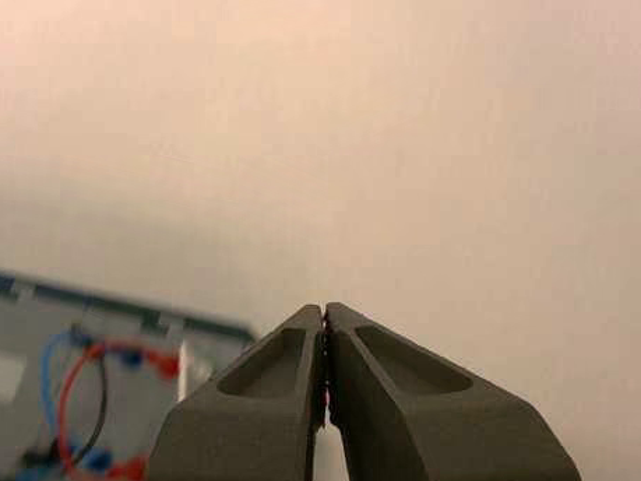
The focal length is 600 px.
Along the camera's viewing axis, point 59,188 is 0.474m out.
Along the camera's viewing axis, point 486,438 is 0.076m out.
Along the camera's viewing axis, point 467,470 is 0.072m out.
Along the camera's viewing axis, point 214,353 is 0.327m out.
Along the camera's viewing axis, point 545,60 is 0.478m out.
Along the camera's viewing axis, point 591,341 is 0.398m out.
